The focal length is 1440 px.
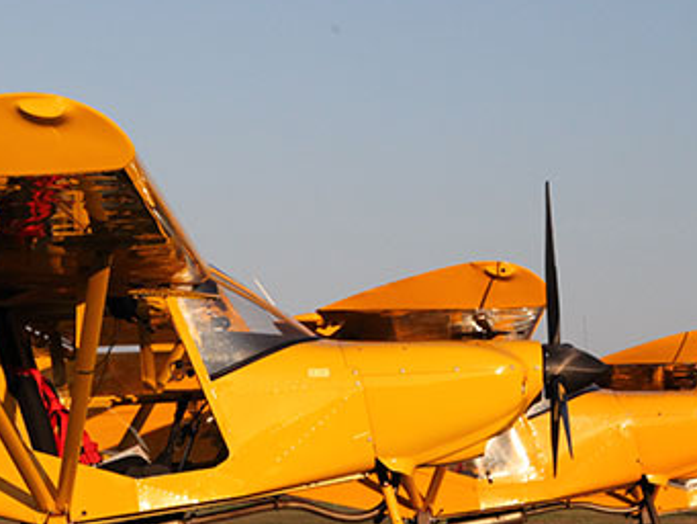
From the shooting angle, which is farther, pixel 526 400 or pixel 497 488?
pixel 497 488

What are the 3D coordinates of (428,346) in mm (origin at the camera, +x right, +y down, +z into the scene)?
(577, 613, 10425)

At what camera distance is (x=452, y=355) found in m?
10.4

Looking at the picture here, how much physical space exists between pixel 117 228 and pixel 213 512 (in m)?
2.68

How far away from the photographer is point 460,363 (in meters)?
10.3

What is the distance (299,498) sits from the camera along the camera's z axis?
11.6 m

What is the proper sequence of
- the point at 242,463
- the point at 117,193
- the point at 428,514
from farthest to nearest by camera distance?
1. the point at 428,514
2. the point at 242,463
3. the point at 117,193

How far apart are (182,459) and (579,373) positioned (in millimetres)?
3072

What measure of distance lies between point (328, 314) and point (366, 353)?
11.7 ft

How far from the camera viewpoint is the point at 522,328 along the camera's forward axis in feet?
46.7

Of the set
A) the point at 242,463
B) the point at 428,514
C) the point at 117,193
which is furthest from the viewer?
the point at 428,514

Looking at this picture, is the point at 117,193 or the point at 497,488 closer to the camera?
the point at 117,193

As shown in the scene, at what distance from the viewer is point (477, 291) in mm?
12852

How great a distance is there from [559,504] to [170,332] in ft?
18.5

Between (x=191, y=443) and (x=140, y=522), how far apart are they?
0.94m

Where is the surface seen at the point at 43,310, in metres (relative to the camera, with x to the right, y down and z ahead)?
(-2.17, 0.34, 10.31)

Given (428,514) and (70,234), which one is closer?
(70,234)

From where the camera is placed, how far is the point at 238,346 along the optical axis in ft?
32.9

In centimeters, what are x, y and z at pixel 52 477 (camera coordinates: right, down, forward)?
(-196, 143, 962)

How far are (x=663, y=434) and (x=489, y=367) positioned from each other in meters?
5.35

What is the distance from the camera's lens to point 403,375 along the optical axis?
10.2 m

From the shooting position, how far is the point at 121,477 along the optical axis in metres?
9.74

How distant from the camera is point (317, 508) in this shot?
12431 millimetres
